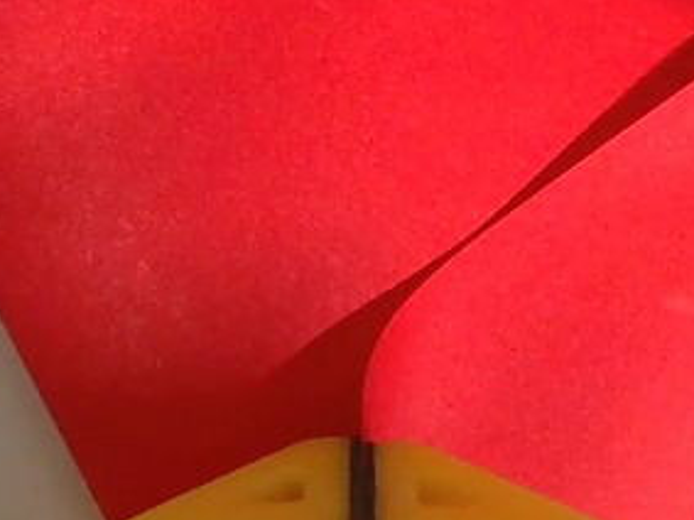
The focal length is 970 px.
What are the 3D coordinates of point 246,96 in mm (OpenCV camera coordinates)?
(-10, -16, 95)

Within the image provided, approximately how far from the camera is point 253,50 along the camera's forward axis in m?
0.10

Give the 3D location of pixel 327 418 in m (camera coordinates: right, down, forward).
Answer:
(-0.002, 0.015, 0.098)

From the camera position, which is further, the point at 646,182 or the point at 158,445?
the point at 646,182

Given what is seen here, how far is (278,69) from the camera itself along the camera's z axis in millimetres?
96

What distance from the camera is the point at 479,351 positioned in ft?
0.34

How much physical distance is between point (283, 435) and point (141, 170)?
0.03 meters

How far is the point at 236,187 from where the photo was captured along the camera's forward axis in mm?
95

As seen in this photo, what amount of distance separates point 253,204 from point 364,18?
0.075 feet

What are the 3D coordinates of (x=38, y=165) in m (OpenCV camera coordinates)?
(-0.028, -0.009, 0.088)

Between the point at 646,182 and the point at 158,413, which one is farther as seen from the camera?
the point at 646,182

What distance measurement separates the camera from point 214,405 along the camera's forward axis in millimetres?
95

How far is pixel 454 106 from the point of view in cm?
10.4

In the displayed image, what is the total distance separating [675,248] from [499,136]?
0.03 metres

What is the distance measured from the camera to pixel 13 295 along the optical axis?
0.09m

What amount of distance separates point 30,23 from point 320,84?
0.094ft

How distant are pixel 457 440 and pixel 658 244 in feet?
0.11

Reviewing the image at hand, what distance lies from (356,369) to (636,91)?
0.05 metres

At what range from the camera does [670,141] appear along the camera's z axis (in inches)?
4.50

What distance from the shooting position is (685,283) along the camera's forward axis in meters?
0.12
